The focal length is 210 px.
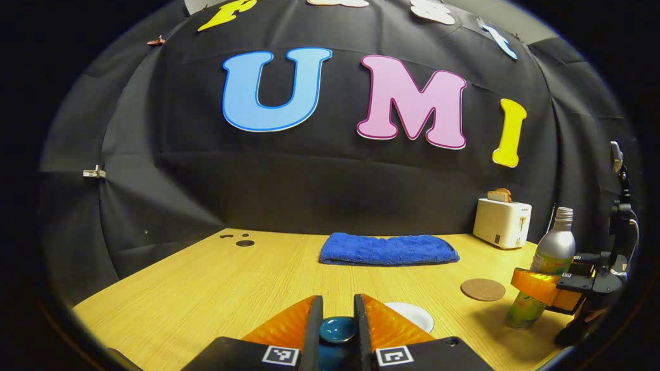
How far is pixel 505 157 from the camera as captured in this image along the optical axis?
578mm

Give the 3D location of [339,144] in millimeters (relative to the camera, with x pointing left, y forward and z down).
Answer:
(-26, 600, -139)

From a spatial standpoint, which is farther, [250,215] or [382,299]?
[250,215]

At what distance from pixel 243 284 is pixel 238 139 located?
464mm

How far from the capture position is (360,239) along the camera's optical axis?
590mm

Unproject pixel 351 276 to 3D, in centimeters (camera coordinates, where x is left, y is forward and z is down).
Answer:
(-4.4, 38.9, 21.5)

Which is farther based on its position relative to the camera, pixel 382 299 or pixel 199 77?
pixel 199 77

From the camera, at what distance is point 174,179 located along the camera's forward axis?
569mm

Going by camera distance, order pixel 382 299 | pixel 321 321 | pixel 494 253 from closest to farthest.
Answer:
pixel 321 321
pixel 382 299
pixel 494 253

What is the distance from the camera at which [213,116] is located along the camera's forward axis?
1.772ft

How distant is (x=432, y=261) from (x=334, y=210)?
0.34 m

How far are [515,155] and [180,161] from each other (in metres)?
1.26

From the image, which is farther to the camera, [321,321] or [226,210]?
[226,210]

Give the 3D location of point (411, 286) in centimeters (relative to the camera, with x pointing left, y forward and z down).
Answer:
(-15.6, 32.8, 21.9)

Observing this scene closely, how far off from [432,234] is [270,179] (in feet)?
1.98

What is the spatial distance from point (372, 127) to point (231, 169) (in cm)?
45.8

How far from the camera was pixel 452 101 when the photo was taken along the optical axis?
556mm

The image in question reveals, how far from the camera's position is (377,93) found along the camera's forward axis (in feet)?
1.84

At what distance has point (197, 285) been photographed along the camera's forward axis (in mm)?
275

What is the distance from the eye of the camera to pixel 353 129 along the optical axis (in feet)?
1.94

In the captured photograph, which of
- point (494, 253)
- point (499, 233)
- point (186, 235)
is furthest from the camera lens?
point (186, 235)

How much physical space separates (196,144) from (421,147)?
723mm

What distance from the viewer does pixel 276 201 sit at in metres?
0.64
